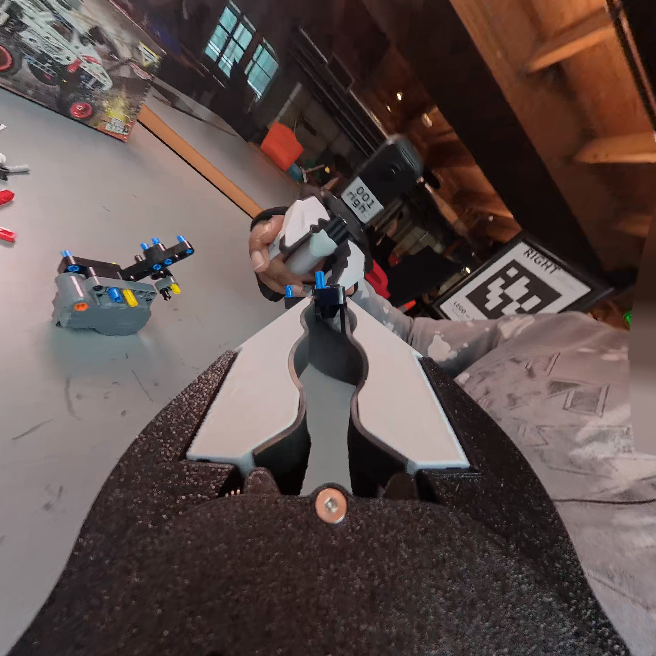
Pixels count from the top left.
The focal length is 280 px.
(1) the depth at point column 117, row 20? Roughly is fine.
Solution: 0.33 metres
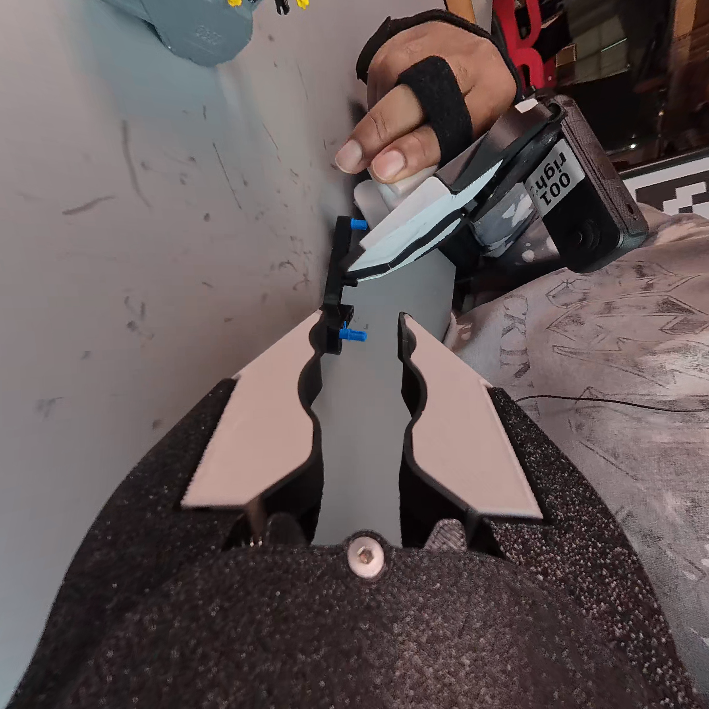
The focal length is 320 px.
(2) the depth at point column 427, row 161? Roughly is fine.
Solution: 0.16 metres
